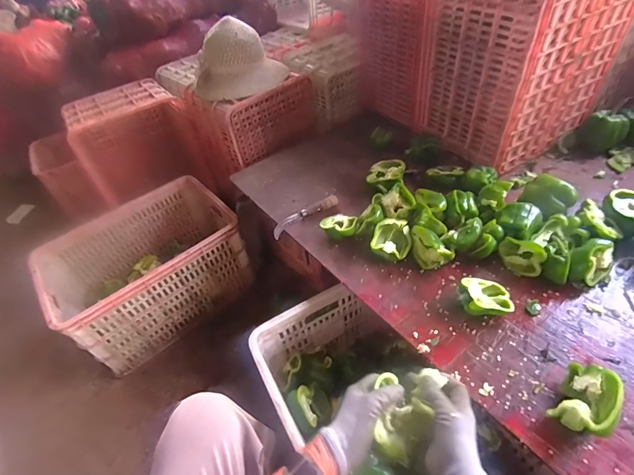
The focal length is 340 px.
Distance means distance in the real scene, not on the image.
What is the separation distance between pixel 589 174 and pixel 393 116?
603mm

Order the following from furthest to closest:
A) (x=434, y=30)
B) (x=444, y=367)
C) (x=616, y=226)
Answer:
1. (x=434, y=30)
2. (x=616, y=226)
3. (x=444, y=367)

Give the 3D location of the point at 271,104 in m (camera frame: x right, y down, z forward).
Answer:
(-0.168, -0.494, 1.258)

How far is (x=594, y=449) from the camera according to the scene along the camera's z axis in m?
0.47

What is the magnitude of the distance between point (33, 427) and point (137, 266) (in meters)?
0.63

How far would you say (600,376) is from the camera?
48.7 cm

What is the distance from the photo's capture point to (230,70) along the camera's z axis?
1.29 metres

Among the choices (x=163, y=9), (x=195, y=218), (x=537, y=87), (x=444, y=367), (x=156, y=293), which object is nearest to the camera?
(x=444, y=367)

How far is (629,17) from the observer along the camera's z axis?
805 mm

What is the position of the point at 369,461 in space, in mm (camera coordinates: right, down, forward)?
(93, 399, 608)

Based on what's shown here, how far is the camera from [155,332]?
1.14 metres

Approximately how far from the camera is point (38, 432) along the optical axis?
115.0 centimetres

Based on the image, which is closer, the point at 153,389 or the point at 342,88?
the point at 153,389

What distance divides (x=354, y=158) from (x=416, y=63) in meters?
0.34

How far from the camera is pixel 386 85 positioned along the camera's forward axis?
1.18 m

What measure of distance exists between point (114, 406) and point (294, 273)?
74.1cm

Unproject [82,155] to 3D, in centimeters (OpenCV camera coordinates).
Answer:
(-146.0, -51.4, 211.3)

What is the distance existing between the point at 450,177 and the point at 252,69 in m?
0.87

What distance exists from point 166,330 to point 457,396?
3.277 feet

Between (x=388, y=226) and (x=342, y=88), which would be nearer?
(x=388, y=226)

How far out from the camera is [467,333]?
23.95 inches

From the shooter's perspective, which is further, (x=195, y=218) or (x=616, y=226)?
(x=195, y=218)

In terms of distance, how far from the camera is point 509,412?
0.52 m
